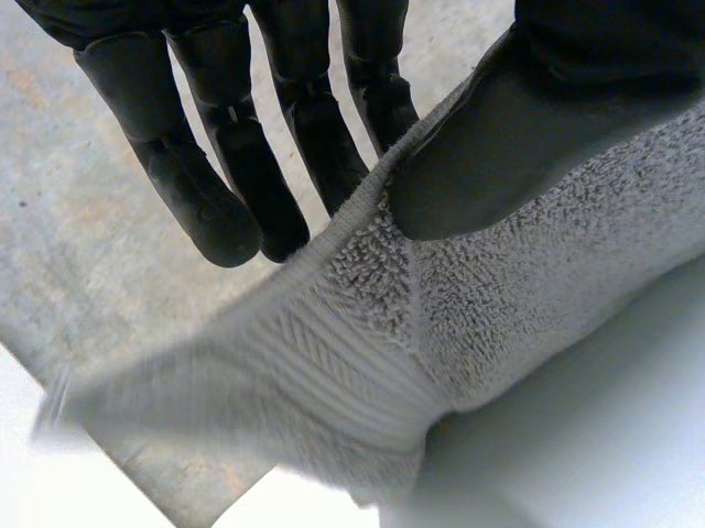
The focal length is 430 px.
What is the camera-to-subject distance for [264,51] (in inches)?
23.39

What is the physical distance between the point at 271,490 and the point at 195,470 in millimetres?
116

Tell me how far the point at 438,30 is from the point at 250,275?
46.1 centimetres

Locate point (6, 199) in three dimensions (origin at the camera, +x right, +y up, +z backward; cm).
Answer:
(-43.1, 8.4, -53.1)

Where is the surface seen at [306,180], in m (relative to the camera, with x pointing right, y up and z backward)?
(-0.065, 0.121, -0.604)

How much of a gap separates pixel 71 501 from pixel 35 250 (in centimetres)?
30.3

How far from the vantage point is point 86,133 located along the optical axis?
55.0 cm

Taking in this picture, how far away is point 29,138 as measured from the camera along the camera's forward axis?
537mm

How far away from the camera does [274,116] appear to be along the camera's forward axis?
59.7cm

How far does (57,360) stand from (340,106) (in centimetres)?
50.2

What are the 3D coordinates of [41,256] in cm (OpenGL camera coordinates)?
(-39.2, 1.4, -53.7)

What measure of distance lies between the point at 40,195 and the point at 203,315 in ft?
0.822

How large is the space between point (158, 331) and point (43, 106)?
0.320 meters

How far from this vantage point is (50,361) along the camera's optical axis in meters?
0.537

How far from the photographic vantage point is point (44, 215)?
0.539 meters

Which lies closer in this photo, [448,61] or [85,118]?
[85,118]

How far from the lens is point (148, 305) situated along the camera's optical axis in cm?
56.1

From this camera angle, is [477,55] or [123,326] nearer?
[123,326]

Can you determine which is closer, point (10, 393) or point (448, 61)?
point (10, 393)

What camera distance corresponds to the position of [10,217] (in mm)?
531

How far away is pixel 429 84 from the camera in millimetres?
644
